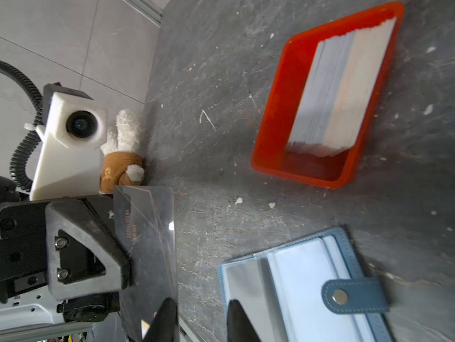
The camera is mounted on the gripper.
[request] What's the left/right, up/down, in/out move that gets the jaws onto the orange tray at (328, 171), in millimetres? Use signs: + is right and down and forward.
[reply] 122, -11, 122
